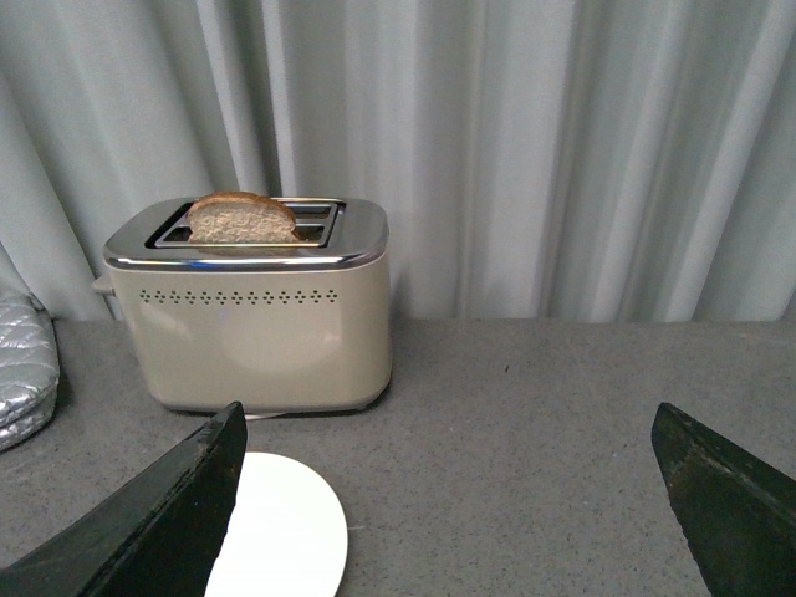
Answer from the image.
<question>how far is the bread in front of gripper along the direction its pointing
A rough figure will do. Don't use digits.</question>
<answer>Thirteen inches.</answer>
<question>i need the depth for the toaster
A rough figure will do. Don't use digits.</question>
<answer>Seventeen inches.</answer>
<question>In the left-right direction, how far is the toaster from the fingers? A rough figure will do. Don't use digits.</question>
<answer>Five inches to the left.</answer>
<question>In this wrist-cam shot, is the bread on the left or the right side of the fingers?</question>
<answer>Left.</answer>
